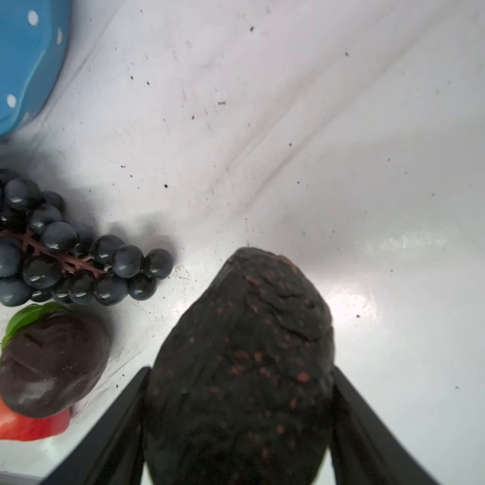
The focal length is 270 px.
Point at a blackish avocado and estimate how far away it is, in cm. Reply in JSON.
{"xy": [240, 421], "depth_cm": 6.2}
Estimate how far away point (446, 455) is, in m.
0.160
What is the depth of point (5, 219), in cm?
16.4
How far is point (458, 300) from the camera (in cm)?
14.2
